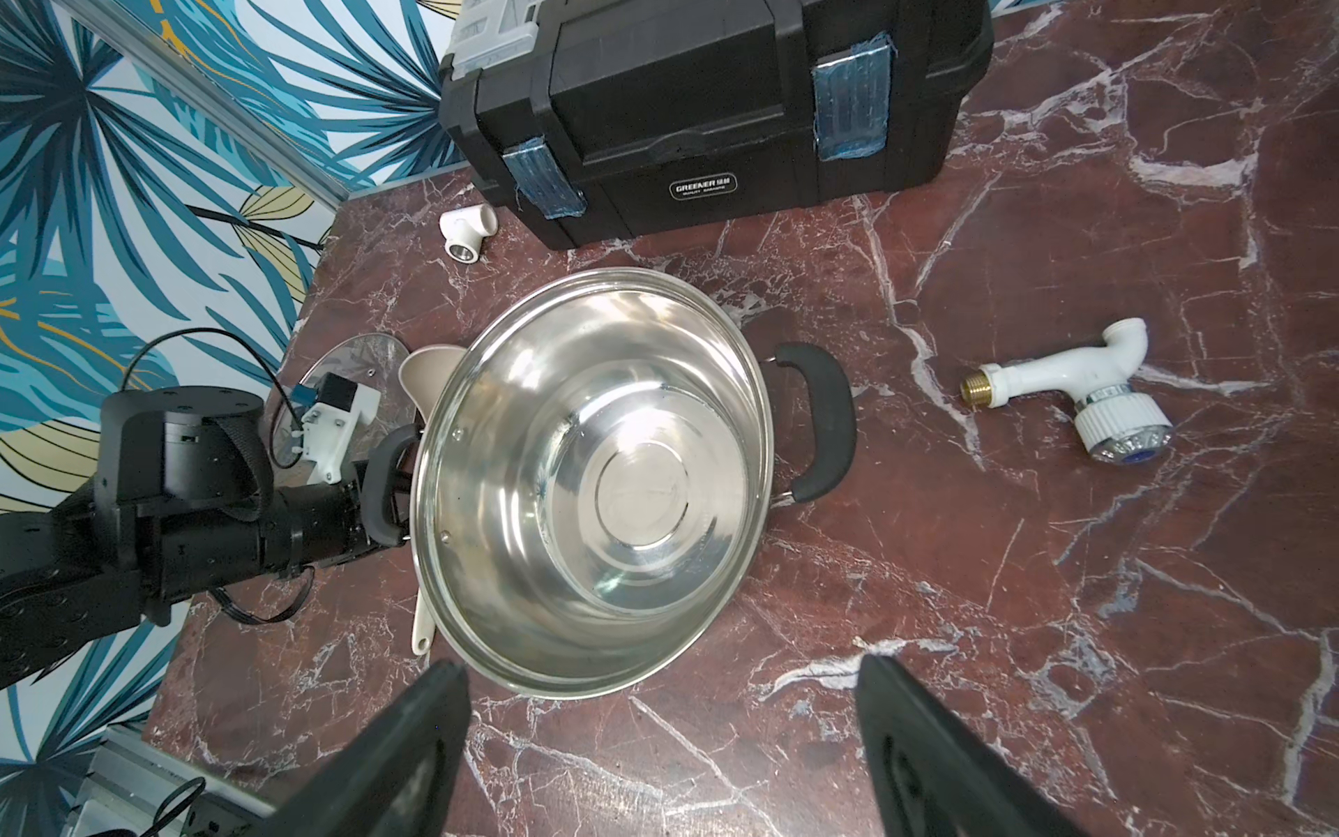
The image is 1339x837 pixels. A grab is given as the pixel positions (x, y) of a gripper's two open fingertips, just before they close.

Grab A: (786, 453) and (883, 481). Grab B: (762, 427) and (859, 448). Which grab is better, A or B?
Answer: A

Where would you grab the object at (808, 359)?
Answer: [[794, 431], [874, 422]]

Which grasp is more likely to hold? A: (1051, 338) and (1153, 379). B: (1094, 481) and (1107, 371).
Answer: A

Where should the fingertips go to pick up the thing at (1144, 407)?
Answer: [[1036, 349], [1115, 483]]

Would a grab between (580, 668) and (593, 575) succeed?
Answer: No

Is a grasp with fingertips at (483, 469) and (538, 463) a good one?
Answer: No

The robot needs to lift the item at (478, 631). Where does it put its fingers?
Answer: [[691, 428], [789, 402]]

